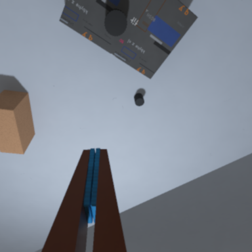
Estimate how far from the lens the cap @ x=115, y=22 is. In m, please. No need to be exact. 0.22 m
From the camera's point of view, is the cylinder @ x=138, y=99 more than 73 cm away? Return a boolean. false
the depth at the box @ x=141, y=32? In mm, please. 256 mm
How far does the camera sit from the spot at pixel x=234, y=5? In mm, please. 293 mm
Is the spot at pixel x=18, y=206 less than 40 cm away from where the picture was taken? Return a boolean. false
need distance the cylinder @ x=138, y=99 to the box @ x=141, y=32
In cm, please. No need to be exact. 13 cm
